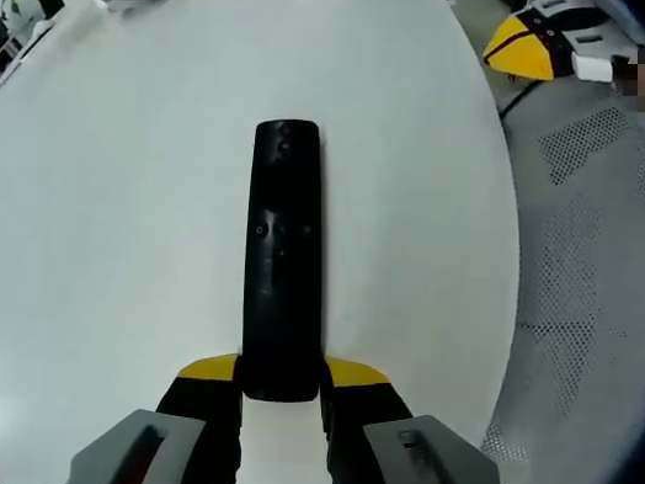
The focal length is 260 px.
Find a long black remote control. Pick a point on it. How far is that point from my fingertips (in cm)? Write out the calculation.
Where the fingertips would meet: pixel (281, 326), depth ≈ 12.4 cm
Long black remote control: pixel (282, 291), depth ≈ 11.1 cm
Forward = object depth − fingertip depth = 11.1 − 12.4 = -1.3 cm
Right of the fingertips ≈ 0.1 cm
Down from the fingertips ≈ -2.2 cm
Distance = √(forward² + right² + down²) = √((-1.3)² + 0.1² + (-2.2)²) = 2.6 cm
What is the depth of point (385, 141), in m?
0.15
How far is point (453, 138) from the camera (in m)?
0.15
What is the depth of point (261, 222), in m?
0.12
